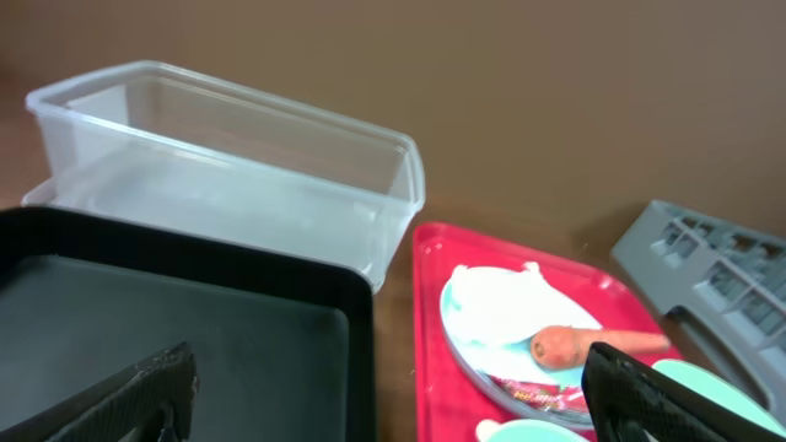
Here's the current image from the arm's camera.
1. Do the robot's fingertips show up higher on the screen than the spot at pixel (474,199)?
No
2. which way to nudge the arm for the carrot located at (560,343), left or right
Right
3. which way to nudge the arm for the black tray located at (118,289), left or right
Left
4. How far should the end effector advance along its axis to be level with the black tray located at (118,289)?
6.7 inches
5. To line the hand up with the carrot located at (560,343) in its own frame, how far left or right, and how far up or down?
5.7 inches right, 6.7 inches down
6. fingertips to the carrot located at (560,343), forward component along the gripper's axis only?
7.5 inches
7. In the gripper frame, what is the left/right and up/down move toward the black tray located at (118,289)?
8.0 inches left, 4.0 inches down
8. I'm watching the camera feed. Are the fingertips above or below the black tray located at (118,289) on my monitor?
Below
